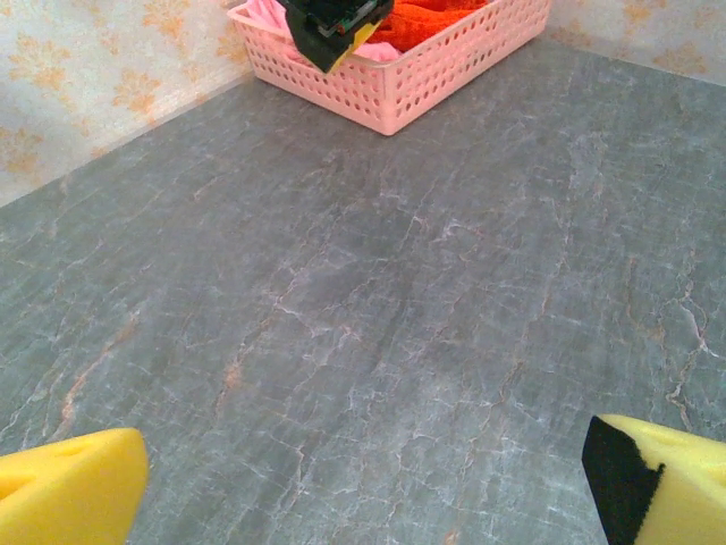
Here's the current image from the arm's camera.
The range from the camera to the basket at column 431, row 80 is eighteen inches.
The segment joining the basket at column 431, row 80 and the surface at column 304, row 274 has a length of ten inches.
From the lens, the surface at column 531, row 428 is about ten inches away.
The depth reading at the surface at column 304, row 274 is fourteen inches.
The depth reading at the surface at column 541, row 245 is fourteen inches.
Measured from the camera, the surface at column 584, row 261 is thirteen inches away.
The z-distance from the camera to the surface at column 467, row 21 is eighteen inches.
